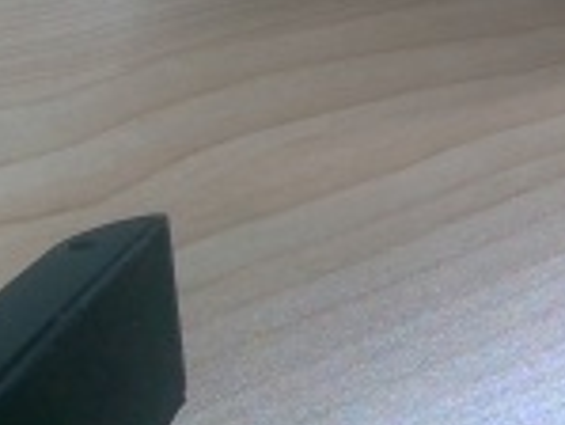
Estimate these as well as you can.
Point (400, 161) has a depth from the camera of 0.160 m.
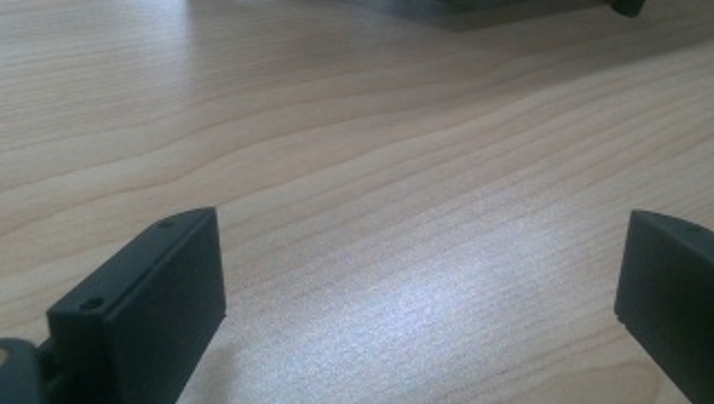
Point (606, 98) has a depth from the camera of 0.214 m.
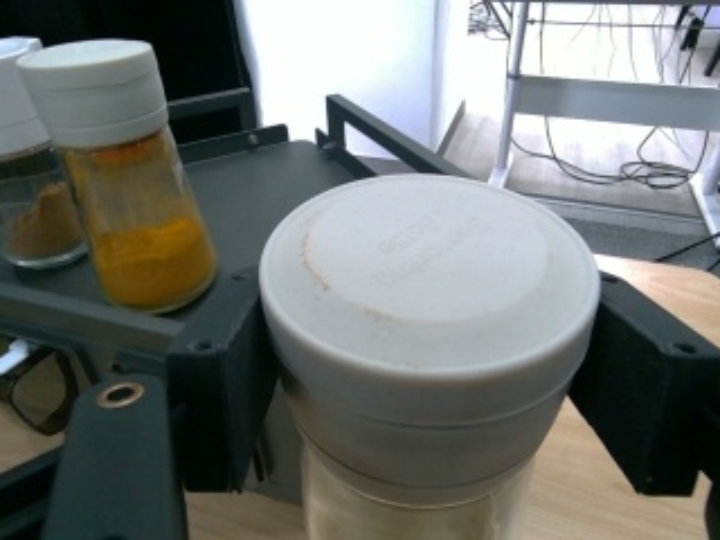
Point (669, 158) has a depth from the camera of 2.054 m.
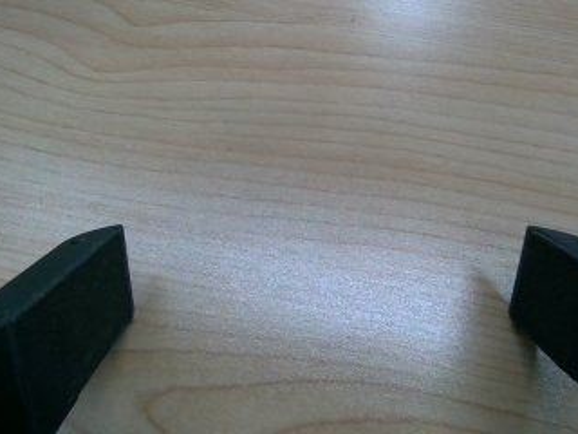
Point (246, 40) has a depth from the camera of 0.169 m.
